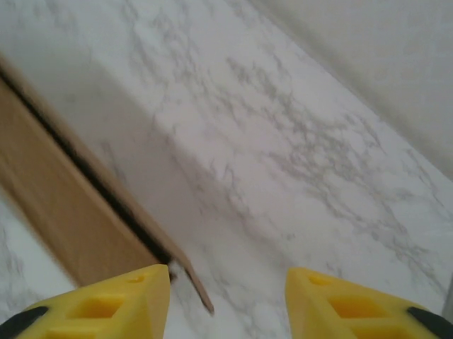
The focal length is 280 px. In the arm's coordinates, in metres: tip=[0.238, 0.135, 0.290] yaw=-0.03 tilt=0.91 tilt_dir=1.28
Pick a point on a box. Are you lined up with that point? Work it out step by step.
Box: at (64, 211)
Where the gripper would land if lowered vertically: (156, 293)
Error right in the picture ≈ -0.084 m
Error up in the picture ≈ 0.051 m
Picture right, in the arm's axes = (cos(yaw), sin(yaw)) = (cos(-0.03), sin(-0.03)) = (1.000, -0.030)
Picture up, in the arm's axes = (-sin(yaw), cos(yaw)) = (0.030, 1.000)
Move = error right × picture right + error up × picture up = -0.084 × (1.000, -0.030) + 0.051 × (0.030, 1.000) = (-0.082, 0.054) m
Target = tip + move = (0.238, 0.135) + (-0.082, 0.054) = (0.156, 0.189) m
Length of the move = √((-0.082)² + 0.054²) = 0.098 m
Lined up (within 0.02 m)? 0.098 ≥ 0.02, so no
